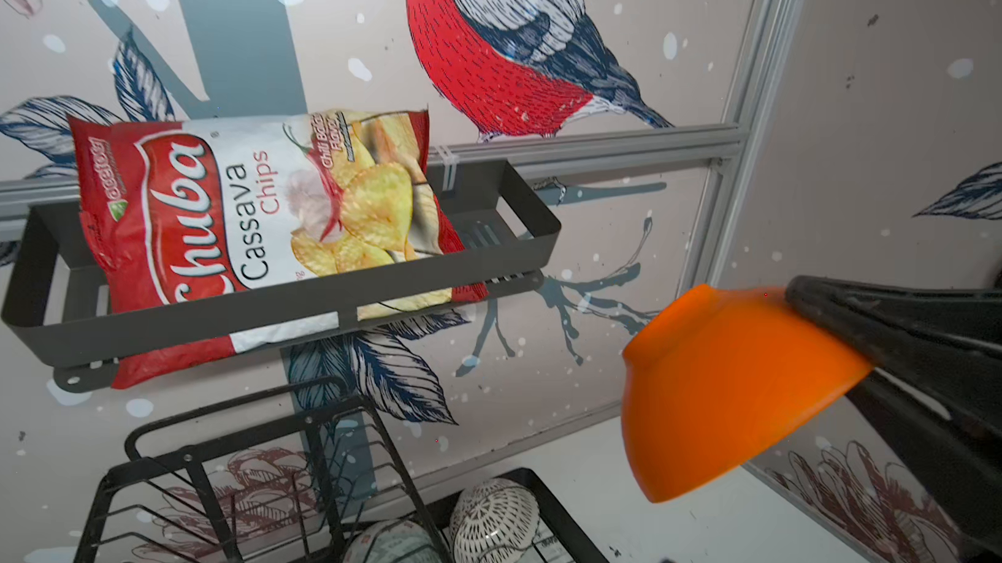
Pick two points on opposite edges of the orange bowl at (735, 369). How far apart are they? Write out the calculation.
Actual size ≈ 6.7 cm
Opposite edges: (669, 305), (770, 445)
Size in the image = √((770 − 669)² + (445 − 305)²) = 173 px
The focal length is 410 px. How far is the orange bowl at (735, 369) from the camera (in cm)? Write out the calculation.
Depth = focal length × actual size / size in the image = 410 × 6.7 / 173 = 15.9 cm
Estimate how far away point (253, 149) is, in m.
0.304
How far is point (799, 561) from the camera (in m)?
0.499
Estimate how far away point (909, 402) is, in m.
0.123
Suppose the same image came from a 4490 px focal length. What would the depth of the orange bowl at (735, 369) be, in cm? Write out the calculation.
Depth = focal length × actual size / size in the image = 4490 × 6.7 / 173 = 173.9 cm
